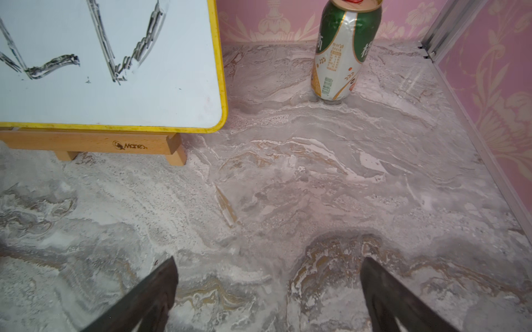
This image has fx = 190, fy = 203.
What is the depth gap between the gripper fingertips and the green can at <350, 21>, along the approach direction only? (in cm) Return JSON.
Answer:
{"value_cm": 17.4}
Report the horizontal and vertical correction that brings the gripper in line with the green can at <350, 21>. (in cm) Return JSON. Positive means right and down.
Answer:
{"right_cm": 8.6, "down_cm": -12.4}
